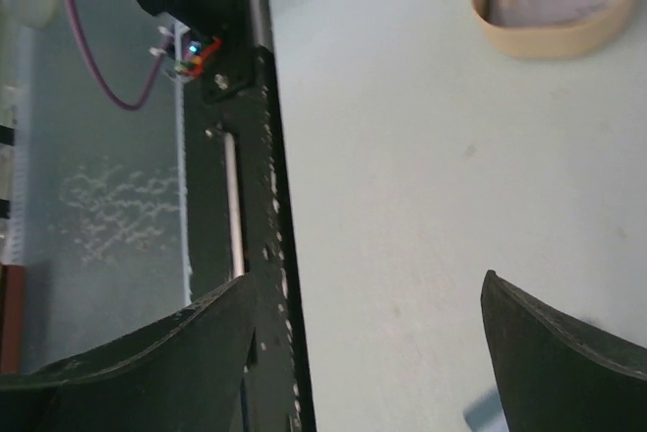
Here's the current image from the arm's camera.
How far is the tan oval tray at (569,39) in front of your fingers, counting only the direction they point? (Unit: m) Digits only.
0.183
gripper to the tan oval tray: go left or go right?
right
